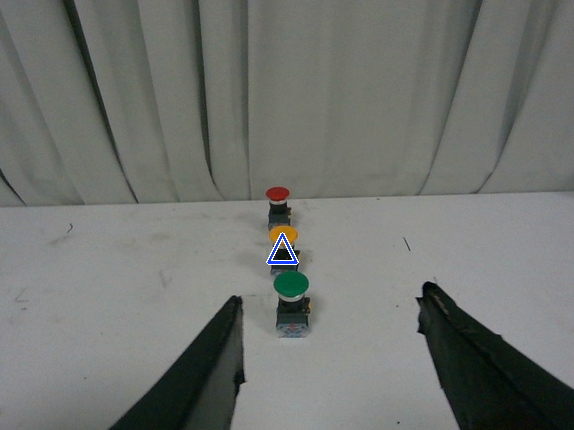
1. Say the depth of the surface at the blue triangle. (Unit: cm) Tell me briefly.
Approximately 47.6 cm.
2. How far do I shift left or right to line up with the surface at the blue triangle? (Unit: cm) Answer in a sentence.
That's 1.5 cm left.
